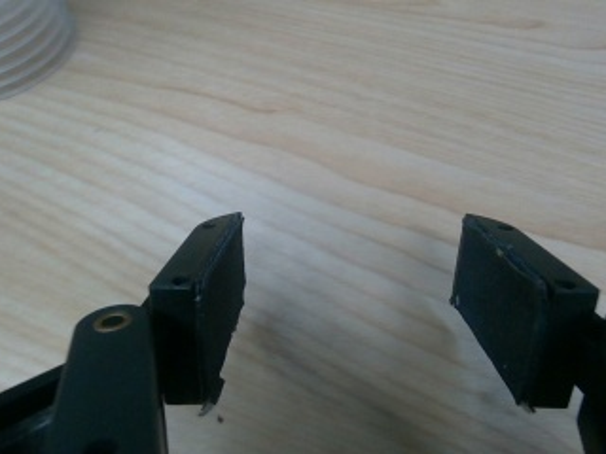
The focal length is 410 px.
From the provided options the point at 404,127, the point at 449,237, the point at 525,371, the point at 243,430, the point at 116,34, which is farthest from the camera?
the point at 116,34

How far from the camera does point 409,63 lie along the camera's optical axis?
0.553 ft

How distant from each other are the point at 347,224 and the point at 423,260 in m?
0.025

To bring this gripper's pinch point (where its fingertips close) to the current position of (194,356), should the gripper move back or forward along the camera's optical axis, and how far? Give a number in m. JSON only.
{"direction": "back", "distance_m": 0.043}

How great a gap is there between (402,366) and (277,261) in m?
0.046

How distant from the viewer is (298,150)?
0.479 ft

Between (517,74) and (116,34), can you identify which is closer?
(517,74)

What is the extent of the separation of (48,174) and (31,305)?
0.049 metres

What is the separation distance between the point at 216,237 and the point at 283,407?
48 millimetres

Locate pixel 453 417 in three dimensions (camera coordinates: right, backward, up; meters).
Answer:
(0.037, -0.100, -0.047)

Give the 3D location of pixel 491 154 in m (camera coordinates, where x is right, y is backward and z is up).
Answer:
(0.066, -0.142, 0.025)

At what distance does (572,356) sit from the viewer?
0.069 metres

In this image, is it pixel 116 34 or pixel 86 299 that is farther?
pixel 116 34

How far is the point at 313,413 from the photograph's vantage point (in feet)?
0.333

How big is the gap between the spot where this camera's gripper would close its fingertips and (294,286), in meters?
0.018

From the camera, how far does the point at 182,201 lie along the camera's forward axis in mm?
136

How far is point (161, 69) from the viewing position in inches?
6.77

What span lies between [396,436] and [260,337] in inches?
1.65

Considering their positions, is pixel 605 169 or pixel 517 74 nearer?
pixel 605 169

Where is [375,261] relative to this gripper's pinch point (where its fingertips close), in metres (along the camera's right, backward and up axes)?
(0.011, -0.010, -0.004)

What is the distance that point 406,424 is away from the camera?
99 millimetres

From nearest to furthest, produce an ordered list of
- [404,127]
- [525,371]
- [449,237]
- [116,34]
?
[525,371] < [449,237] < [404,127] < [116,34]

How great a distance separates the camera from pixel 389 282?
0.119 meters

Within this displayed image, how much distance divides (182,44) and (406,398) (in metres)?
0.166

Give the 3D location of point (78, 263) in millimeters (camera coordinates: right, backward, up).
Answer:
(-68, -126, -11)

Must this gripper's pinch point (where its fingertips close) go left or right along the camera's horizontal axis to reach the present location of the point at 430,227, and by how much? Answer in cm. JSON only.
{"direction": "right", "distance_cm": 2.9}

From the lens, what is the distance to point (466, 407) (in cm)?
10.1
